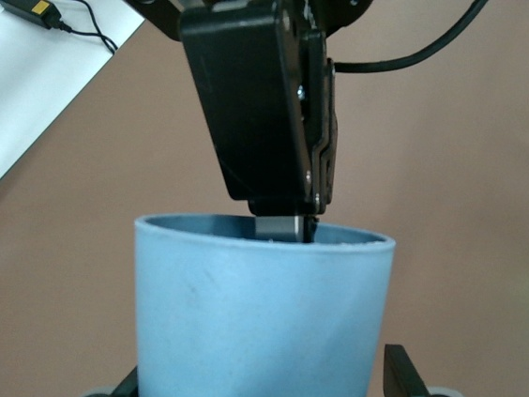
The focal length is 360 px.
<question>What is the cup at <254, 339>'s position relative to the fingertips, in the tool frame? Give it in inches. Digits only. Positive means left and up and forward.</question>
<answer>0.1, 1.6, -2.8</answer>
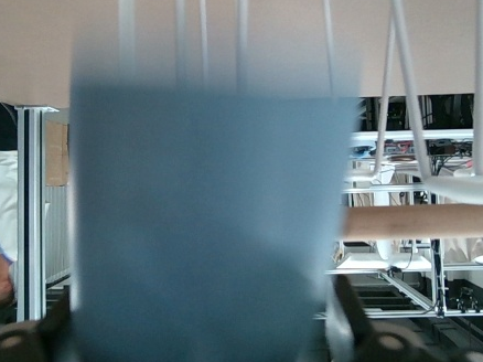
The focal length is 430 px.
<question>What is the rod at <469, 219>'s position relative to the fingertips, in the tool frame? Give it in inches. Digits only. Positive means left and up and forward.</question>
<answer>-3.9, 1.3, 0.1</answer>
